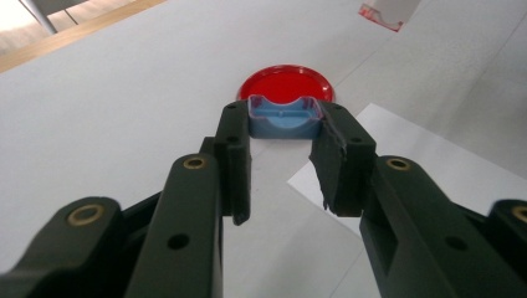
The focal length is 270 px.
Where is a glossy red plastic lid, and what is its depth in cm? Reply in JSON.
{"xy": [284, 83], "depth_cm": 22.9}
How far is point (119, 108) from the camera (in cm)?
24.3
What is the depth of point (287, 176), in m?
0.18
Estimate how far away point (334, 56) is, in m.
0.27
